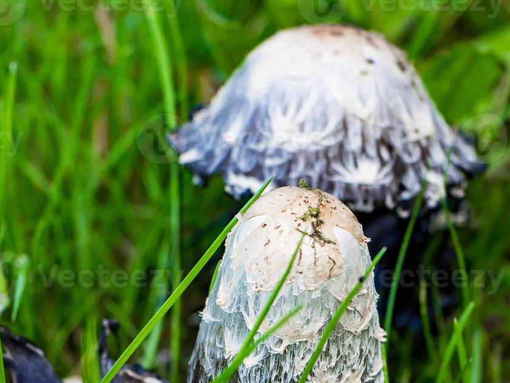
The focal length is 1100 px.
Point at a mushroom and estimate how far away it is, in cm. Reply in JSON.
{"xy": [329, 123], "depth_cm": 22.4}
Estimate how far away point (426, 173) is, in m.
0.231
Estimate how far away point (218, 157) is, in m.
0.234
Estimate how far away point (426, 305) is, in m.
0.266
